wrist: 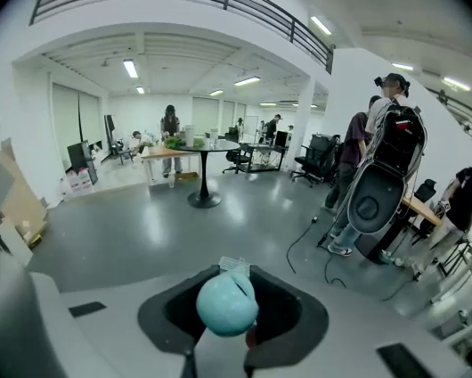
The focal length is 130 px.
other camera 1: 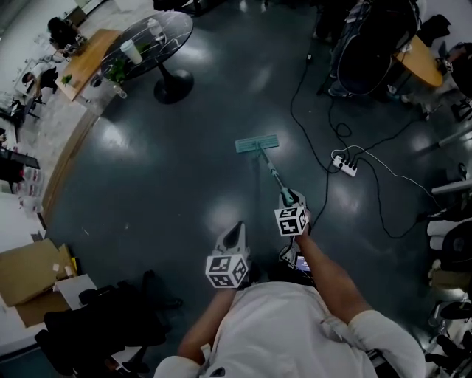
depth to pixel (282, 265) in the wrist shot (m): 1.0
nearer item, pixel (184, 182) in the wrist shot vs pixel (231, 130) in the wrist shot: pixel (184, 182) in the wrist shot
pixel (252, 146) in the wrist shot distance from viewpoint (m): 2.6
